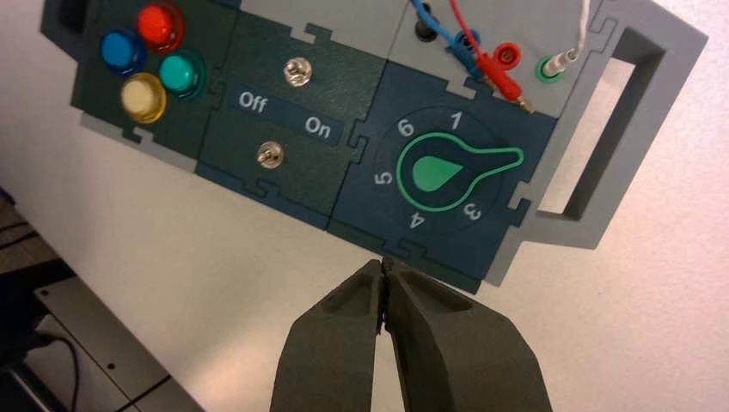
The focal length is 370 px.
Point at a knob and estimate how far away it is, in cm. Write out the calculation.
Location: (438, 174)
Opposite edges: (434, 132), (473, 190)
Span in pixels = √((473 − 434)² + (190 − 132)²) = 70 px
Real span ≈ 3.7 cm
Distance = focal length × real span ÷ span in pixels = 370 × 3.7 ÷ 70 = 19.6 cm
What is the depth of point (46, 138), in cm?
36.8
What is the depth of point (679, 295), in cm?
26.7
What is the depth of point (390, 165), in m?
0.214
